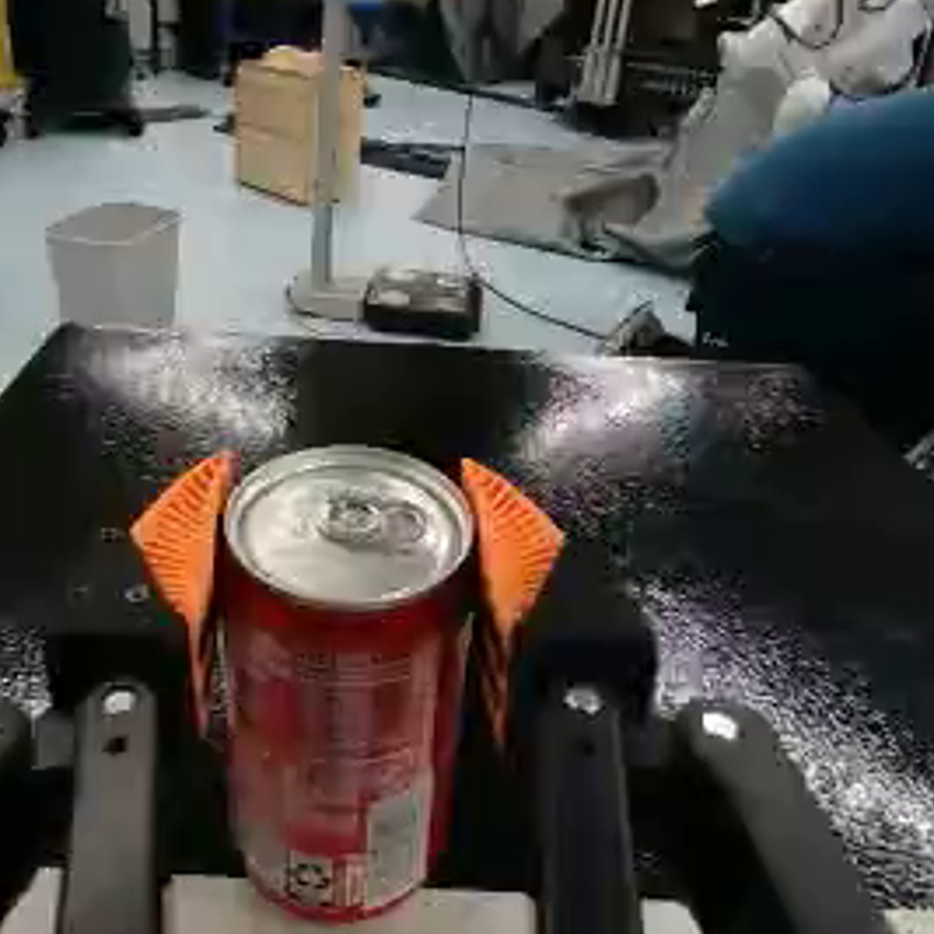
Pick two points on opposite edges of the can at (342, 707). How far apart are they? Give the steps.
Actual size ≈ 11.7 cm
Opposite edges: (335, 918), (352, 446)
Size in the image = √((352 − 335)² + (918 − 446)²) = 472 px
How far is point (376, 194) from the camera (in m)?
3.996
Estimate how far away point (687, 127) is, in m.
3.291
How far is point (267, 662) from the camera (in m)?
0.182
